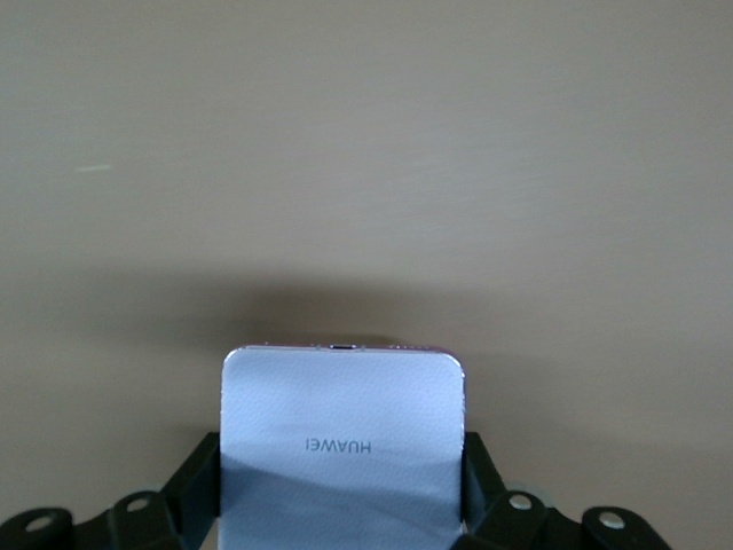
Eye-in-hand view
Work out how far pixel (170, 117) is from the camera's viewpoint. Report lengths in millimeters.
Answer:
179
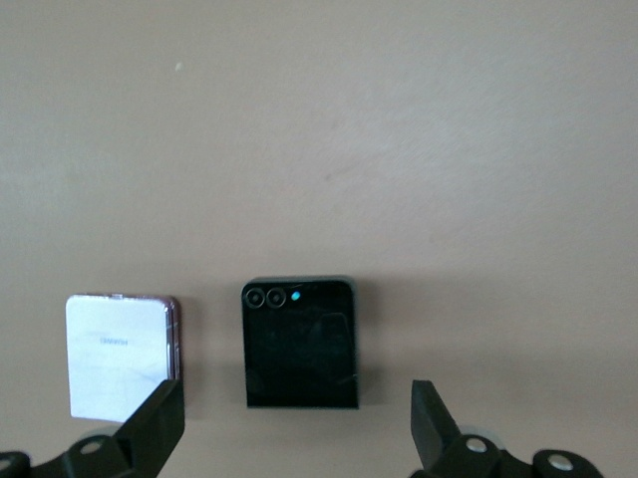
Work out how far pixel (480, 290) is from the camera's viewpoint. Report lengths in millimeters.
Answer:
236
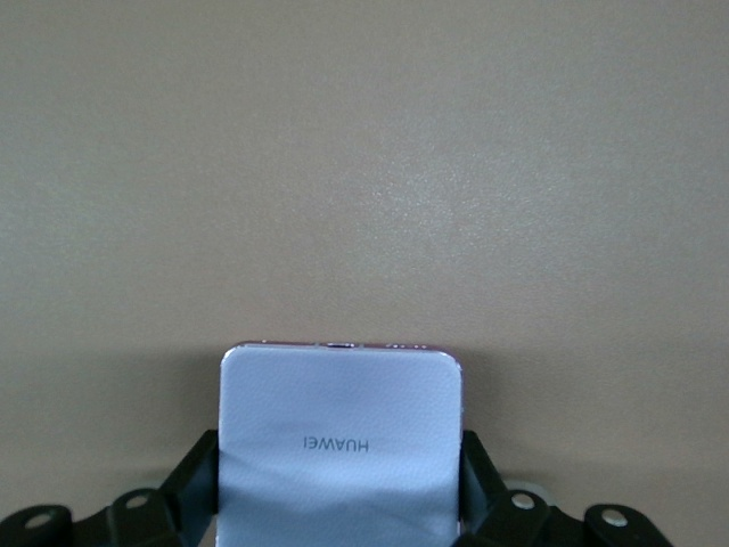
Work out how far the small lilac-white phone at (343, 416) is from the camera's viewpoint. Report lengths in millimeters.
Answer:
128
